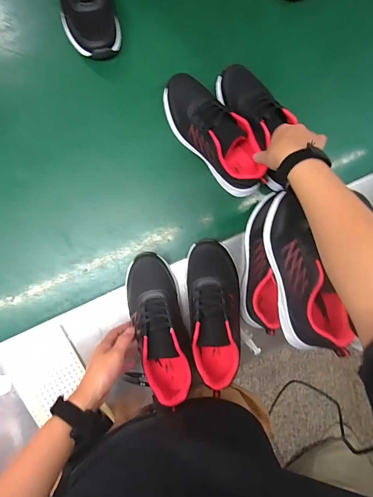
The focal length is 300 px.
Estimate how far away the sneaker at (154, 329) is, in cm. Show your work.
Edge pixels: (142, 253), (178, 405)
True size across the view ≈ 27.9 cm
Size in pixels = √((178 - 142)² + (405 - 253)²) = 156 px
Depth = focal length · true size / size in pixels = 300 · 27.9 / 156 = 53.7 cm
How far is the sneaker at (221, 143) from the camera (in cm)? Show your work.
Edge pixels: (166, 84), (259, 185)
True size across the view ≈ 26.9 cm
Size in pixels = √((259 - 166)² + (185 - 84)²) = 137 px
Depth = focal length · true size / size in pixels = 300 · 26.9 / 137 = 58.9 cm
